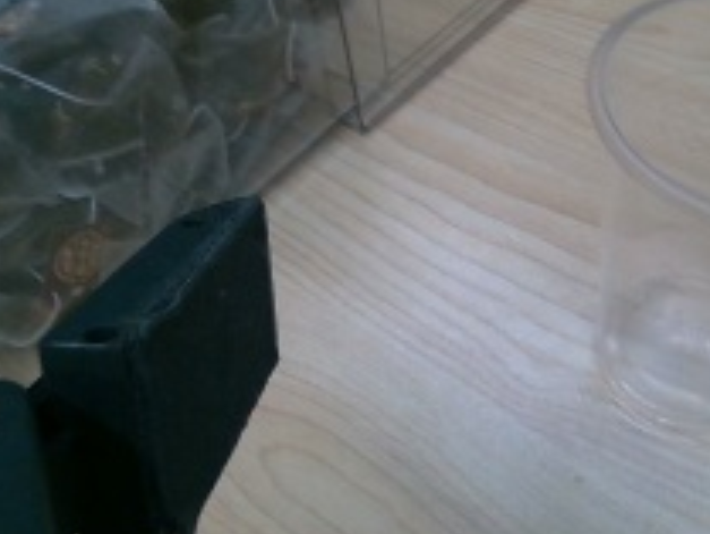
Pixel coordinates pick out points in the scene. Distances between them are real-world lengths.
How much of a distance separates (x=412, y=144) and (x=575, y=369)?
0.341 feet

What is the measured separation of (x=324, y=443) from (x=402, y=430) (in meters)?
0.021

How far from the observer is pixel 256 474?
20.0 centimetres

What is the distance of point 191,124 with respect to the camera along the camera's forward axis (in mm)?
221

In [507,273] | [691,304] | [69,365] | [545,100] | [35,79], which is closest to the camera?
[69,365]

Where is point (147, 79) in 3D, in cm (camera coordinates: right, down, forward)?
(-5.3, -4.9, 20.1)

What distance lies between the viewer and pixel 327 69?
24.8 centimetres

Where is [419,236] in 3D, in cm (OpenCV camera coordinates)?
(2.1, -1.0, 23.8)

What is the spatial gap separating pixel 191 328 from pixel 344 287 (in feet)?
0.499

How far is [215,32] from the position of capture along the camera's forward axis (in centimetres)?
21.1

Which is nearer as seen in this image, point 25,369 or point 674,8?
point 674,8

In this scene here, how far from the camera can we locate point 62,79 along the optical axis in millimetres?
185

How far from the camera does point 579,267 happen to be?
22.0cm

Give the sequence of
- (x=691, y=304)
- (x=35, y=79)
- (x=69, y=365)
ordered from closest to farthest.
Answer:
(x=69, y=365)
(x=691, y=304)
(x=35, y=79)

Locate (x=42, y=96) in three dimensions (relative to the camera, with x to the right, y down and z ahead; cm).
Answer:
(-7.2, -4.0, 18.4)

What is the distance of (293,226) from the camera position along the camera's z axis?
24.9 cm

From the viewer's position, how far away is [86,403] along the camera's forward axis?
7.0 cm

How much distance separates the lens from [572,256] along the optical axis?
0.223 metres

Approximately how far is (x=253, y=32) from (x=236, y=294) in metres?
0.150

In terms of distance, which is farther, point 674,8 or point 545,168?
point 545,168

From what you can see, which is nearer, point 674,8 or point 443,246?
point 674,8

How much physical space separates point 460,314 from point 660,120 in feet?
0.281

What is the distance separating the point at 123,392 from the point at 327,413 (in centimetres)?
14.1
